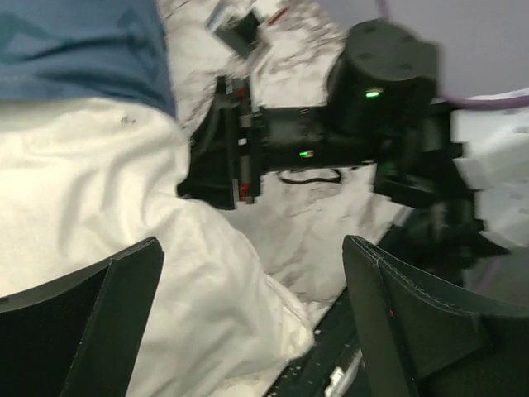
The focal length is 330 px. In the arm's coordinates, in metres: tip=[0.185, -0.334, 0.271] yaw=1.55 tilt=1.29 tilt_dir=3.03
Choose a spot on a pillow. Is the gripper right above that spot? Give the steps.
Pillow: at (100, 208)
Spot straight below the gripper: (227, 268)
Error right in the picture ≈ -0.076 m
Error up in the picture ≈ 0.027 m
Picture right, in the arm's axes = (cos(yaw), sin(yaw)) = (cos(1.55), sin(1.55)) = (0.021, 1.000)
Picture up, in the arm's axes = (-sin(yaw), cos(yaw)) = (-1.000, 0.021)
Move = error right * picture right + error up * picture up = -0.076 * (0.021, 1.000) + 0.027 * (-1.000, 0.021) = (-0.029, -0.075) m
Target = tip + move = (0.185, -0.334) + (-0.029, -0.075) = (0.156, -0.409) m
Distance to move = sqrt((-0.029)^2 + (-0.075)^2) = 0.080 m
Lined up (within 0.02 m)? 0.080 >= 0.02, so no
